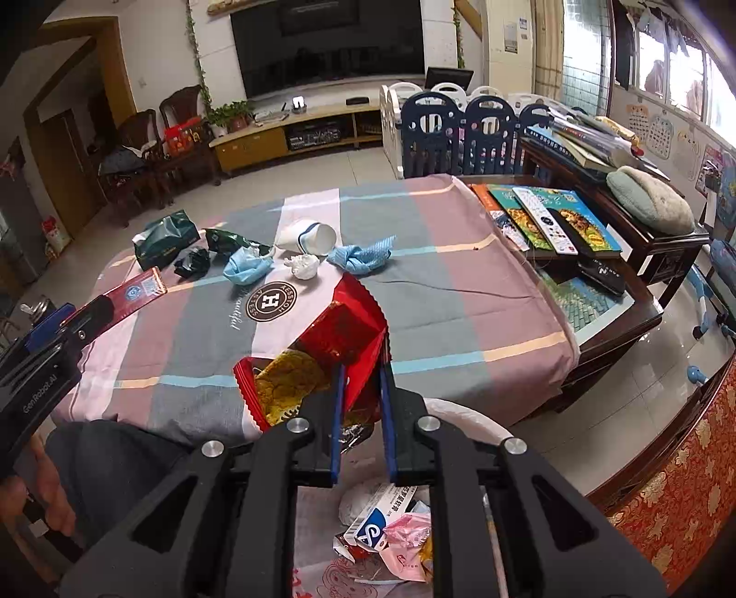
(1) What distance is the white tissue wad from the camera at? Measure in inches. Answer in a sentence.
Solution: From the viewpoint of this photo, the white tissue wad is 16.2 inches away.
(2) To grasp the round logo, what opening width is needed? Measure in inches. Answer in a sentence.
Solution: Edge to edge, the round logo spans 3.3 inches.
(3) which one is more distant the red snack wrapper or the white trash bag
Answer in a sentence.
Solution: From the camera's viewpoint, the farther of the red snack wrapper and the white trash bag is the white trash bag.
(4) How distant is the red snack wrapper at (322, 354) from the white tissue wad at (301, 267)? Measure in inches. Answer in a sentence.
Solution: A straight line from the white tissue wad to the red snack wrapper would be 12.3 inches long.
